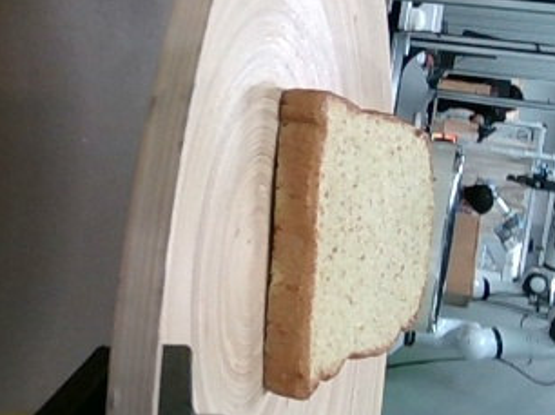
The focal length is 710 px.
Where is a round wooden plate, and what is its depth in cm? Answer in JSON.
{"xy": [278, 8], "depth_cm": 23.6}
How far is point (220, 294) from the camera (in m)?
0.216
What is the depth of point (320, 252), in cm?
24.6
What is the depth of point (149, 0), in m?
0.377
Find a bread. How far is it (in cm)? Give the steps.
Location: (356, 180)
Opposite edges: (343, 361), (359, 109)
Apparent size = sqrt((359 - 343)^2 + (361 - 109)^2) = 253 px
Actual size ≈ 9.6 cm
Distance = focal length * actual size / apparent size = 710 * 9.6 / 253 = 26.9 cm
